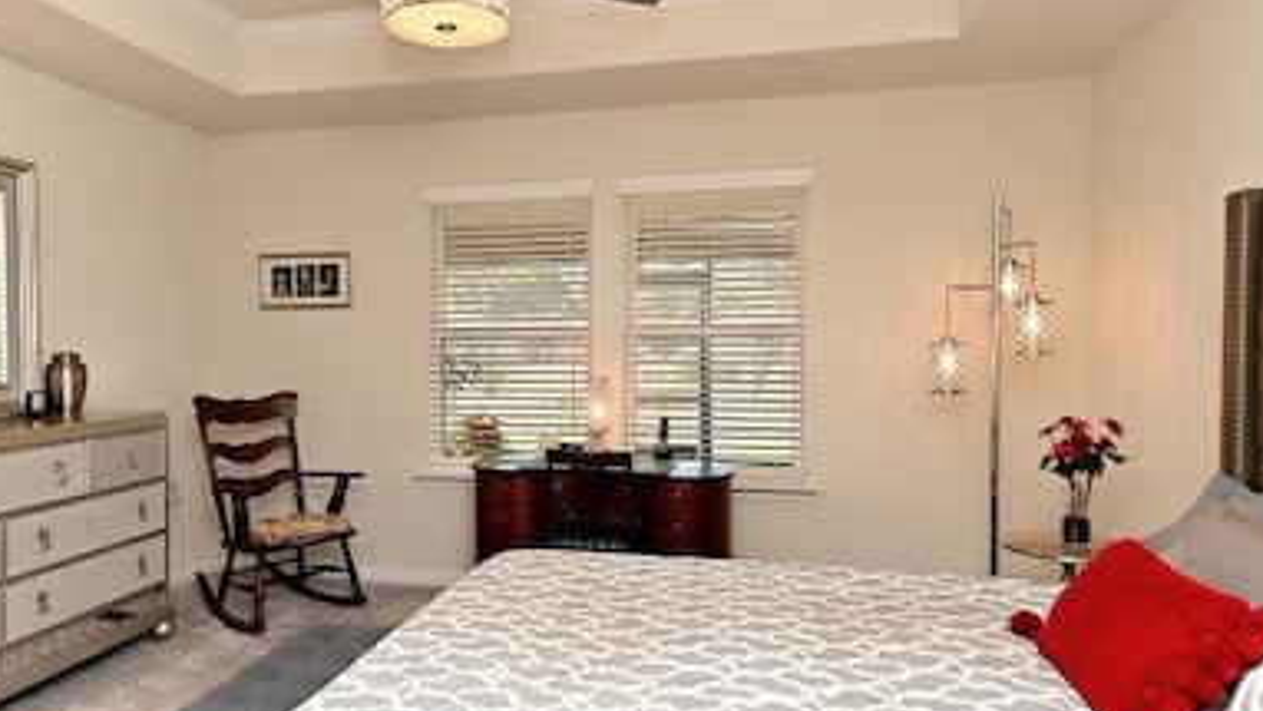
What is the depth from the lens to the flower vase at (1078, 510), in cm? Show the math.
Opposite edges: (1078, 473), (1076, 546)
Physical size parallel to the image plane ~ 27.2 cm
Size in pixels = sqrt((1078 - 1076)**2 + (546 - 473)**2) = 73 px
Focal length ~ 930 px
Depth = focal length * physical size / size in pixels = 930 * 27.2 / 73 = 346.5 cm
